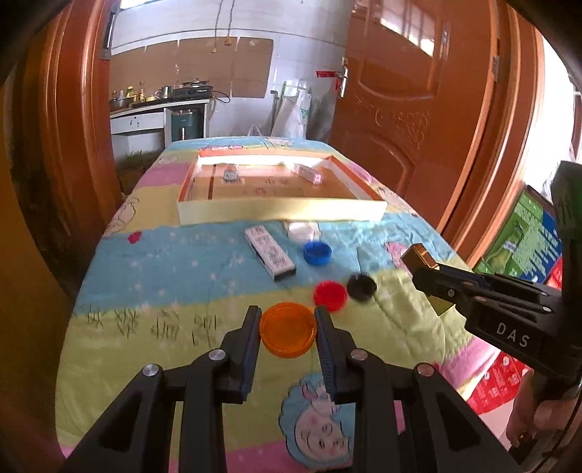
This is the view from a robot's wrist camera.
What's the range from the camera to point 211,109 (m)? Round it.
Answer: 1.62 m
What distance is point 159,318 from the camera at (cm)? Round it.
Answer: 16 cm
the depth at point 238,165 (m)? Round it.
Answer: 0.43 m
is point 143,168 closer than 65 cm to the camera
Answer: No
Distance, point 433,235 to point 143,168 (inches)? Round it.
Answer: 78 in
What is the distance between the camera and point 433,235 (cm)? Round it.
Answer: 34 cm
